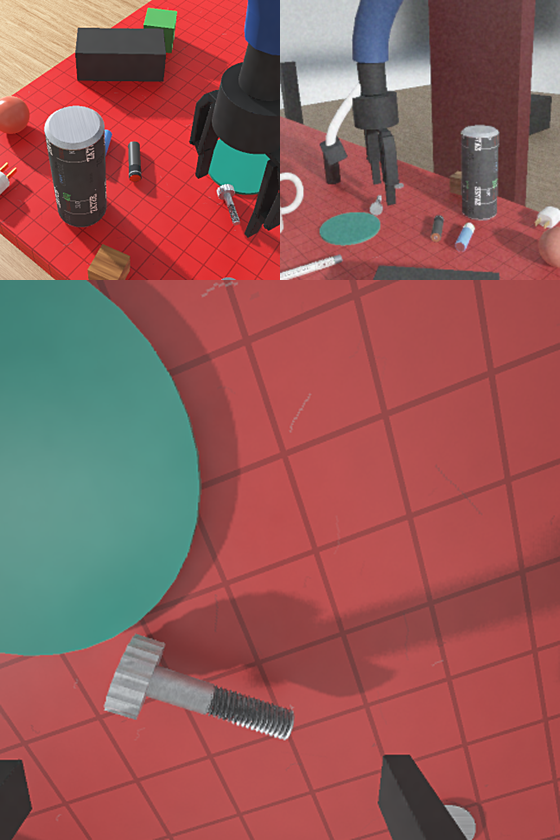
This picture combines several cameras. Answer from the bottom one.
### How far ahead along the tool axis is the coaster @ [10, 460] from the TCP, in centimeters? A rough figure will do.
2 cm.

### Project the fingertip-to-bolt @ [186, 693] vector onto the approach axis: how long is it, in centimeters? A rough figure will do.
1 cm.

### Shift the hand to face the coaster @ [10, 460]: how much over and up or down, in centimeters? A rough figure will do.
Left: 4 cm and up: 7 cm.

